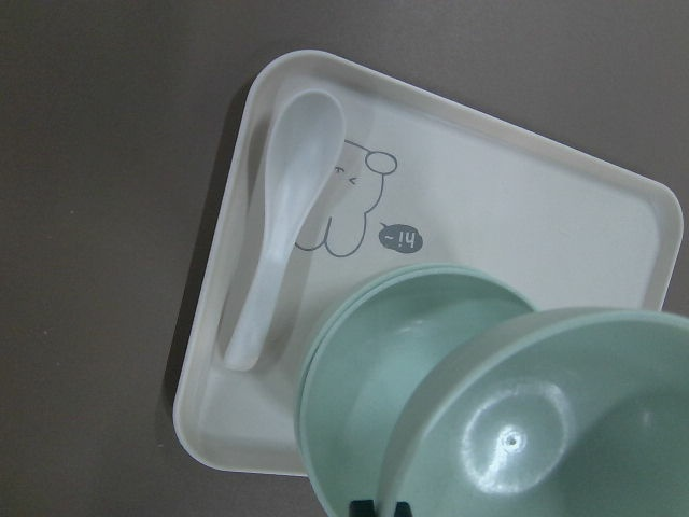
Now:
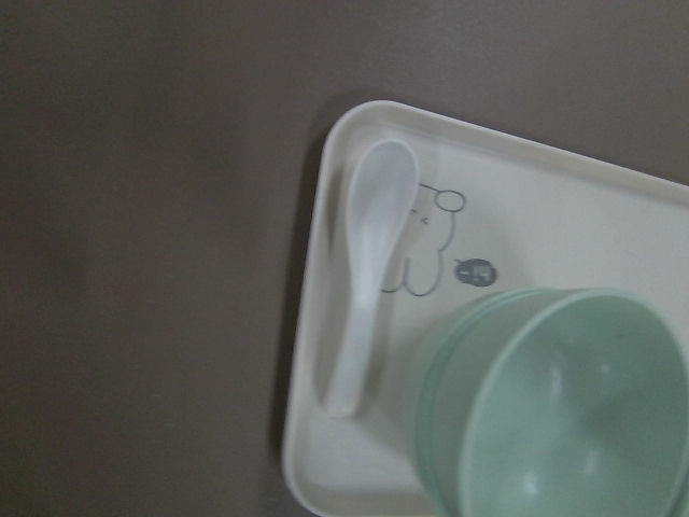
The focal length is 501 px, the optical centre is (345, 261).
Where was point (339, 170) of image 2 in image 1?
[265, 119]
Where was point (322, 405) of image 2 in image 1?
[222, 357]
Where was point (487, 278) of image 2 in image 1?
[412, 245]
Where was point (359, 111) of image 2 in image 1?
[288, 59]
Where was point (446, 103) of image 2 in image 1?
[386, 60]
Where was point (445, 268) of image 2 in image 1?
[369, 231]
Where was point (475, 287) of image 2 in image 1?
[398, 253]
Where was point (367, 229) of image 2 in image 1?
[286, 183]
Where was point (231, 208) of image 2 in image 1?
[143, 145]
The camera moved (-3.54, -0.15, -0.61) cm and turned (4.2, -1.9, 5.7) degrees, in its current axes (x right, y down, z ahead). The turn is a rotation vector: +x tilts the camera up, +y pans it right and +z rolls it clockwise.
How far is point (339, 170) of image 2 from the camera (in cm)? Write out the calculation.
In image 1: (265, 119)
Lens distortion: small
Without the rotation = (265, 119) rotated by (-4.2, 1.9, -5.7) degrees = (272, 166)
Shift in x = 272 - 339 = -67 px
Pixels from centre = 272 - 345 = -73 px
Depth = (focal length * move right - pixels from centre * move ahead) / shift = (501 * (-3.54) - (-73) * (-0.61)) / (-67) = (-1773.54 - 44.53) / (-67) = -1818.07 / (-67) = 27.1 cm
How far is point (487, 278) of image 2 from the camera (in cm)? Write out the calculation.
In image 1: (412, 245)
Lens distortion: small
Without the rotation = (412, 245) rotated by (-4.2, 1.9, -5.7) degrees = (429, 274)
Shift in x = 429 - 487 = -58 px
Pixels from centre = 429 - 345 = 84 px
Depth = (focal length * move right - pixels from centre * move ahead) / shift = (501 * (-3.54) - 84 * (-0.61)) / (-58) = (-1773.54 - (-51.24)) / (-58) = -1722.3 / (-58) = 29.7 cm
